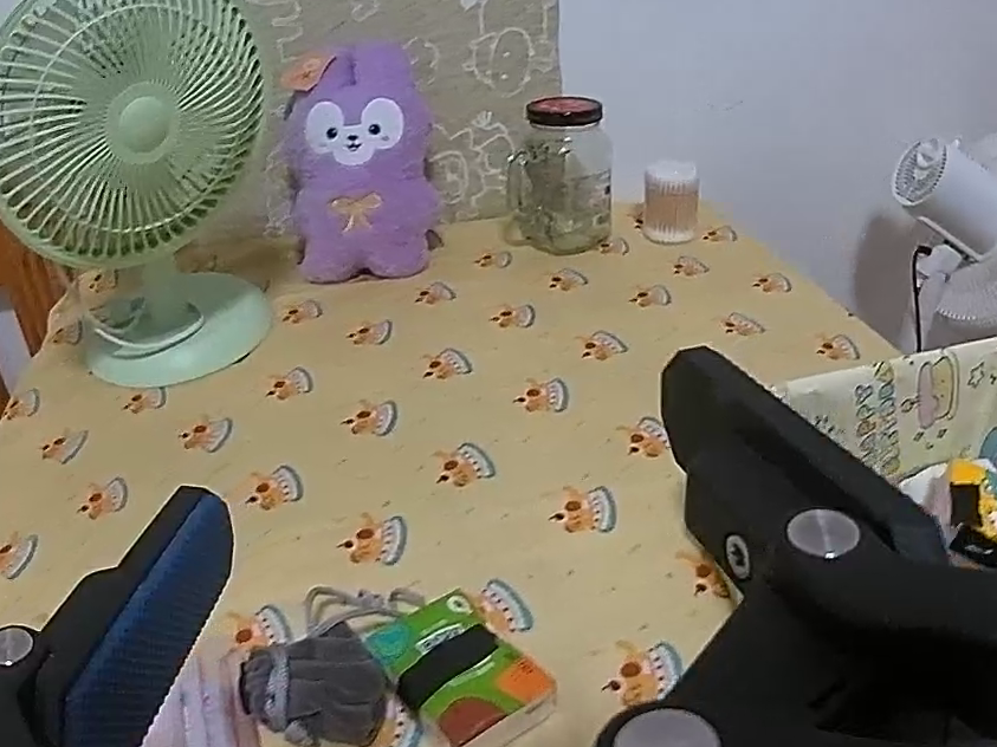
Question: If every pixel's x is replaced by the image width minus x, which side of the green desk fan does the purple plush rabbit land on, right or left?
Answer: left

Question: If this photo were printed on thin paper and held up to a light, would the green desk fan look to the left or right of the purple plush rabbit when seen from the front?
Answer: left

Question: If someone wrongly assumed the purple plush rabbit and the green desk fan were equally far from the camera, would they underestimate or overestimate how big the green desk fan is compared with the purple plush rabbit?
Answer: overestimate

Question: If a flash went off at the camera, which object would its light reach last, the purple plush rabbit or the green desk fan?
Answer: the purple plush rabbit

